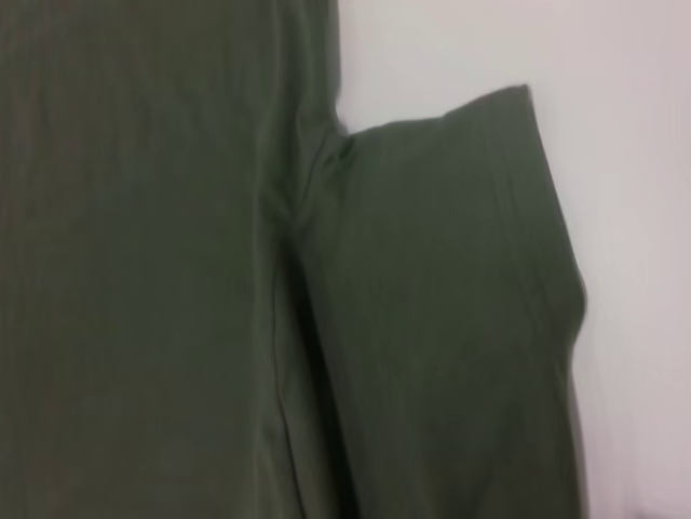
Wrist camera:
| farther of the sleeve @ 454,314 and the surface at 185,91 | surface at 185,91 |
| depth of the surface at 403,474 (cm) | 24 |
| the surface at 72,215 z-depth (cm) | 37 |
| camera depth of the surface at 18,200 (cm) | 40 |
